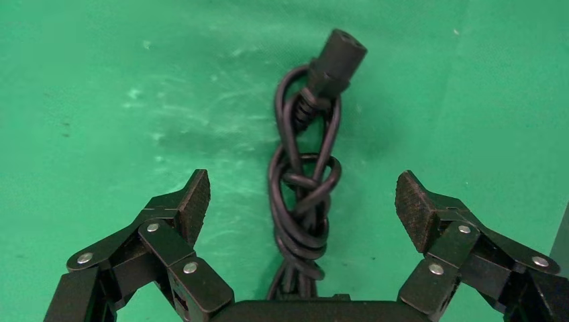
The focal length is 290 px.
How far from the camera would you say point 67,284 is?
8.3cm

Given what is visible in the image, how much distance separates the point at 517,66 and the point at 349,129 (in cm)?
14.2

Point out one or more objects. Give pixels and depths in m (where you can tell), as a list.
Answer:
- green cloth [101, 80]: 0.211 m
- power cord [302, 202]

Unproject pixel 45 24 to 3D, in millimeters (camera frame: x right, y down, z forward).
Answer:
(-166, -97, 201)

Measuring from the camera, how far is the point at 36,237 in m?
0.234

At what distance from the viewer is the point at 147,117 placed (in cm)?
21.9

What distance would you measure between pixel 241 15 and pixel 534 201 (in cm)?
29.0

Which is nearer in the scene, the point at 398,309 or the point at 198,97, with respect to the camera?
the point at 398,309

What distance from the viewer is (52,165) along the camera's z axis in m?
0.222

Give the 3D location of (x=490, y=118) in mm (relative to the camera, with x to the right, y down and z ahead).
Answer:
(167, -38, 235)

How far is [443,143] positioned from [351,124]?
0.260 feet

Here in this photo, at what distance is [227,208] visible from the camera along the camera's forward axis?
0.238 m

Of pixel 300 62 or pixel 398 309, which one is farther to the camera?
pixel 300 62

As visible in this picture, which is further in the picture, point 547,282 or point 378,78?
point 378,78

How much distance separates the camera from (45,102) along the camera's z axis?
0.212m

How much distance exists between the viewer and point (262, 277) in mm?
254

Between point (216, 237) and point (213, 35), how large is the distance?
0.515ft

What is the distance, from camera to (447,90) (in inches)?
8.99
